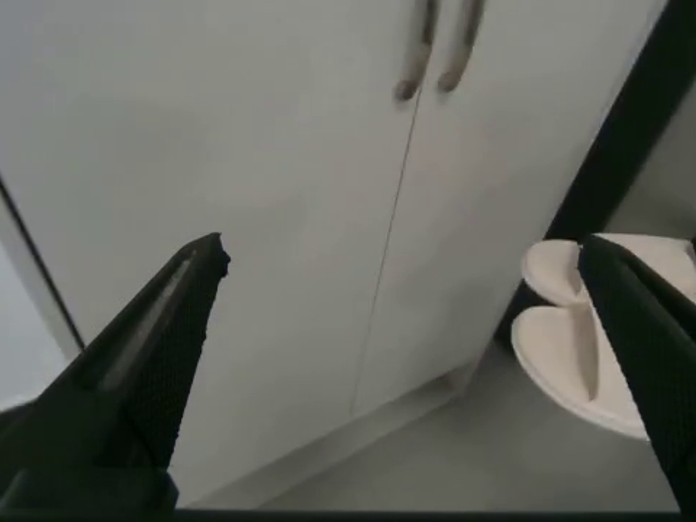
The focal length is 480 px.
How far away does the spot at (418, 325) sit from the point where this was shot in centimeters? Number only. 63.0
How far away does the spot at (206, 190) sit from the point where this was shot in centimeters? Number only. 33.8
How far away does the spot at (376, 376) sit from the point where this was shot in centimeters? Number only. 63.9
How far away does the spot at (631, 473) sit from the point where this was shot in centimeters? Number only. 86.6
How far away does the spot at (370, 128) sit from the point where this was shot in centimeters? Number only. 40.1
How far away does the spot at (427, 219) sit from the point where this was shot in centimeters? Number only. 51.5
Please report the distance between the lens and the spot at (527, 482). Give it in centimeters. Number only. 84.4
